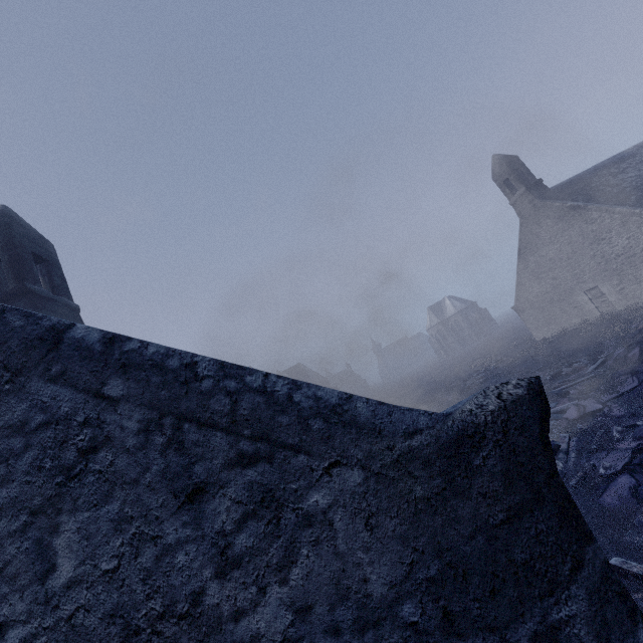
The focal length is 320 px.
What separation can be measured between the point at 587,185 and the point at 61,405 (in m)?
27.9

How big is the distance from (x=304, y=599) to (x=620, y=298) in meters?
25.1

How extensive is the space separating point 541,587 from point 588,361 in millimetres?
15101

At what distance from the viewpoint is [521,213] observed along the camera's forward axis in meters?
22.4

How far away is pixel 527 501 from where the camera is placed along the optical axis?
1342 millimetres

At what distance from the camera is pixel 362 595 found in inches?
51.0

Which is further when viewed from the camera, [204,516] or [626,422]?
[626,422]

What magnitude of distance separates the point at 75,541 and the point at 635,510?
251 inches

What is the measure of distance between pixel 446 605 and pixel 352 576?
0.38 metres

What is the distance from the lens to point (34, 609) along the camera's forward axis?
134 centimetres

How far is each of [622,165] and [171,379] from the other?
30.5 meters

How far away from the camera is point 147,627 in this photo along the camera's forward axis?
51.6 inches

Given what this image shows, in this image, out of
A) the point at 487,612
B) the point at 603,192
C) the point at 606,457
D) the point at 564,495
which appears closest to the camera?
the point at 487,612

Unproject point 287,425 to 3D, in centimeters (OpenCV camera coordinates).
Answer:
(-15, 47, 146)

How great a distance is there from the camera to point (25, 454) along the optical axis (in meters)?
1.49

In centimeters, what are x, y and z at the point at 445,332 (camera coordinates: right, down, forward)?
(2827, 240, 7325)

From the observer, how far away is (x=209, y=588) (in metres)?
1.33

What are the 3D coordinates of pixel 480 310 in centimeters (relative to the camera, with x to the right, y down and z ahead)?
(3681, -244, 7431)

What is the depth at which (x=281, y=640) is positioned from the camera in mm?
1275

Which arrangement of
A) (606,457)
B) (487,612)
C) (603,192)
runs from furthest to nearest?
(603,192)
(606,457)
(487,612)

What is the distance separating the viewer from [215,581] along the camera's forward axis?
1335 mm

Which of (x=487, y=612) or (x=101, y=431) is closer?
(x=487, y=612)

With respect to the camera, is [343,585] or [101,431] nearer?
[343,585]
